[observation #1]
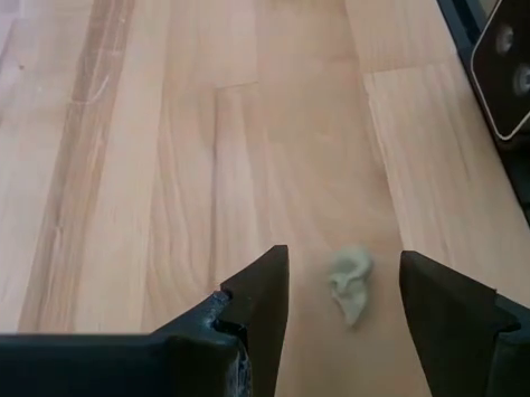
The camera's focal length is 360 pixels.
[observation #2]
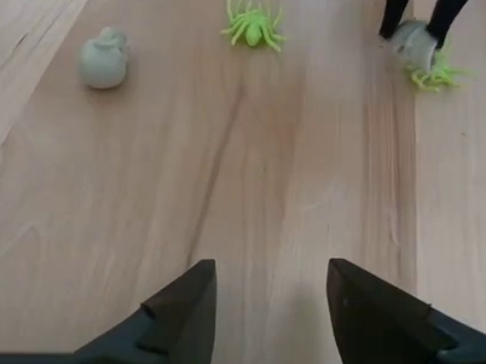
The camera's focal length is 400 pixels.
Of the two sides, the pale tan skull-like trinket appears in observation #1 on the right.
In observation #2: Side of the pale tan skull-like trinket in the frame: left.
